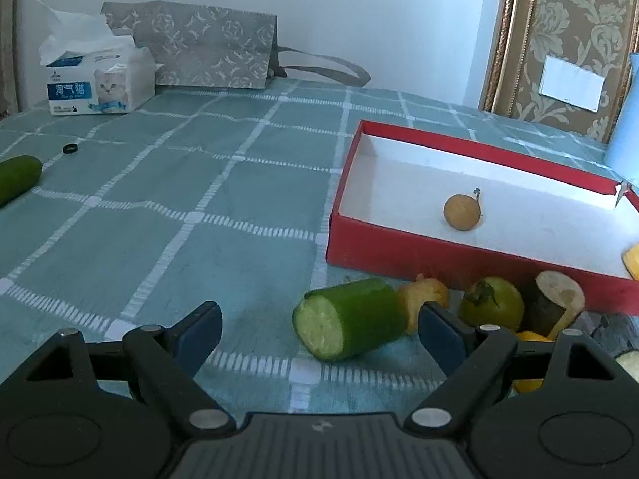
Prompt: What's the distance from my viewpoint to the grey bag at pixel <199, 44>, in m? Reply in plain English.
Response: The distance between the lens and the grey bag at pixel <199, 44> is 0.504m.

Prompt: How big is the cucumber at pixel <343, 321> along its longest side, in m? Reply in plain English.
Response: Taking its longest dimension, the cucumber at pixel <343, 321> measures about 0.050m.

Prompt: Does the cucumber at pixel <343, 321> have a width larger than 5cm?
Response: nope

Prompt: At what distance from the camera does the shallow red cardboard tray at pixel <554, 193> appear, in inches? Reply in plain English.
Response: The shallow red cardboard tray at pixel <554, 193> has a depth from the camera of 13.9in.

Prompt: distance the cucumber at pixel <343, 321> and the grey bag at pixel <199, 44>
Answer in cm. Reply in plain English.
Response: distance from the cucumber at pixel <343, 321> to the grey bag at pixel <199, 44> is roughly 50.1cm

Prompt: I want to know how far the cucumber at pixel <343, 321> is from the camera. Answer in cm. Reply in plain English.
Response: From the lens, the cucumber at pixel <343, 321> is about 14.9cm away.

